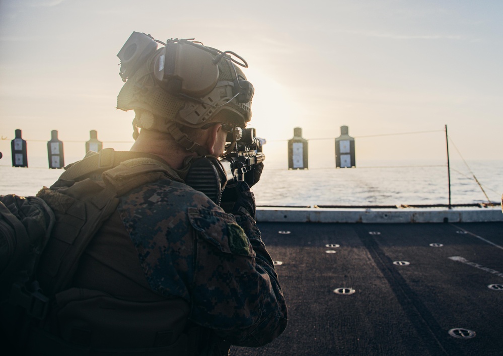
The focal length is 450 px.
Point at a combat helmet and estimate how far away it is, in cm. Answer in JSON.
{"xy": [182, 85], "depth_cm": 87.5}
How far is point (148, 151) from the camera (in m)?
0.886
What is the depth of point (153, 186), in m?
0.749
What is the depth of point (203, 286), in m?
0.715
